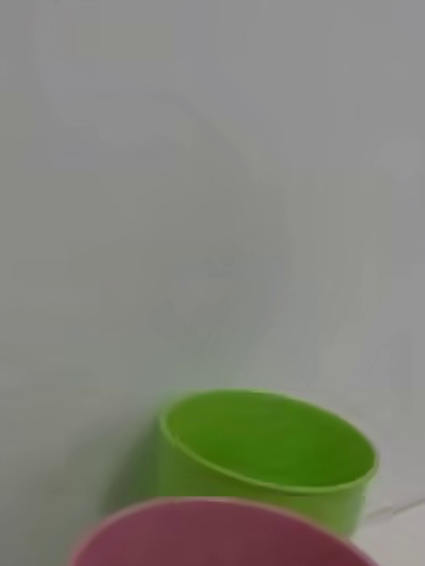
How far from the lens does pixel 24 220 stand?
1.377 ft

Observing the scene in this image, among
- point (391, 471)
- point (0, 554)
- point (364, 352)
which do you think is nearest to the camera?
point (0, 554)

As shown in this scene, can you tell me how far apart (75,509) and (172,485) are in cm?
9.2

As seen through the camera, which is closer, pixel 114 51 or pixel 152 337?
pixel 114 51

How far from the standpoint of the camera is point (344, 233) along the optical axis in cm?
60.3

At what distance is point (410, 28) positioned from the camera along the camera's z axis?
0.580m

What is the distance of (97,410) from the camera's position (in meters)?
0.488

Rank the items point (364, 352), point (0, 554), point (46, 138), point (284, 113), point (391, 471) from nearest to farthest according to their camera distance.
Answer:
point (46, 138), point (0, 554), point (284, 113), point (364, 352), point (391, 471)

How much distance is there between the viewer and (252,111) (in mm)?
504

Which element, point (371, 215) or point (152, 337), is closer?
point (152, 337)

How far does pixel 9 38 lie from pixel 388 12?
31.3 centimetres

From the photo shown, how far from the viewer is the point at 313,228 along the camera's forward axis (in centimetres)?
57.8

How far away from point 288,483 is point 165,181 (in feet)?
0.927

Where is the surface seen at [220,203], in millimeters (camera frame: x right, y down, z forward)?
(6, -57, 508)

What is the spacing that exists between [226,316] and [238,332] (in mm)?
21

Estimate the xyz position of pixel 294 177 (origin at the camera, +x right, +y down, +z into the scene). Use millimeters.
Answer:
(66, -82, 547)

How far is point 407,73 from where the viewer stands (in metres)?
0.594

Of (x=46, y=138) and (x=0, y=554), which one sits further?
(x=0, y=554)

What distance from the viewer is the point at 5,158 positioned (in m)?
0.404

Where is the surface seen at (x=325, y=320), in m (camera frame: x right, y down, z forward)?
(0.106, 0.035, 0.622)

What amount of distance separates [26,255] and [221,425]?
224 mm

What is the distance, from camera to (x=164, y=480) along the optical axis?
1.546 ft

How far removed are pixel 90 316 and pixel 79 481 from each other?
5.15 inches
